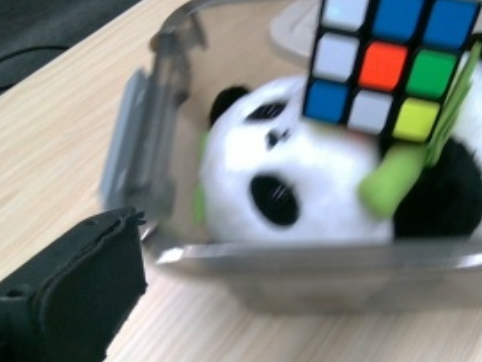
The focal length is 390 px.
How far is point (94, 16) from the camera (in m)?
1.490
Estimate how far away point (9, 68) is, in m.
1.356
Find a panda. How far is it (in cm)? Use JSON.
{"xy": [300, 188], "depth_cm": 17.3}
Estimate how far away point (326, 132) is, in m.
0.170
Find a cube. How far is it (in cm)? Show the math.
Location: (392, 66)
Edges: (316, 45), (455, 74)
Size in pixels = sqrt((455 - 316)^2 + (74 - 45)^2) = 142 px
True size: about 5.4 cm
Depth = focal length * true size / size in pixels = 390 * 5.4 / 142 = 14.8 cm
